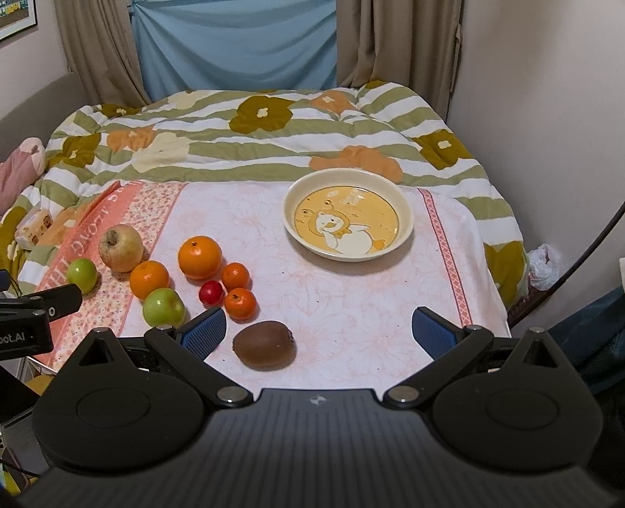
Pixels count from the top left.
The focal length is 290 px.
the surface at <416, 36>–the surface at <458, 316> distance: 137.9 cm
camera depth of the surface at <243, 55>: 133.5 cm
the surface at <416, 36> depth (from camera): 111.4 cm
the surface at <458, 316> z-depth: 34.0 cm
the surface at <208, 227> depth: 44.5 cm
